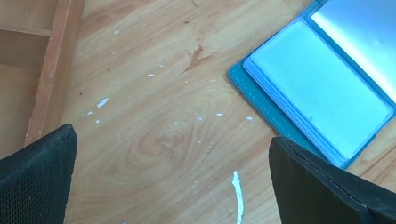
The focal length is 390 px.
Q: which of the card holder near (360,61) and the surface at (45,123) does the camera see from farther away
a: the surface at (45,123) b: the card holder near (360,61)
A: b
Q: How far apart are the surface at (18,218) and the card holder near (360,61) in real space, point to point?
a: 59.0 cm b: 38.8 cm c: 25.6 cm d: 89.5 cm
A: c
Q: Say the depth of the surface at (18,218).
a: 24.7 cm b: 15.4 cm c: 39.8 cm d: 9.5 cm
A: d
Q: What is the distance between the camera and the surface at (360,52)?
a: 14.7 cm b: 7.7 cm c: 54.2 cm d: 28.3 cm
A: d
